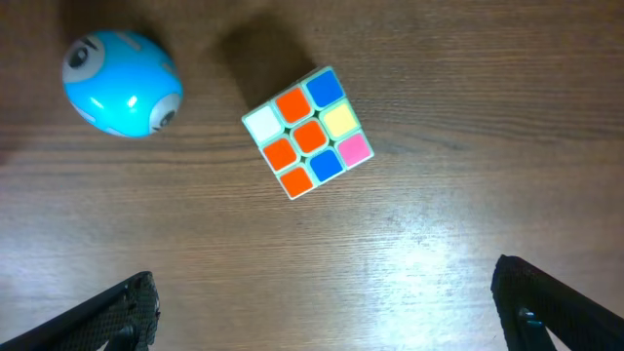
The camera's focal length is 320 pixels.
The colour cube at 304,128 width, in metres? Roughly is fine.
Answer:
0.06
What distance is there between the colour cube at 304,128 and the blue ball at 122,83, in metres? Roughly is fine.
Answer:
0.10
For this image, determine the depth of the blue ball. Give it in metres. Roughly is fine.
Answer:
0.16
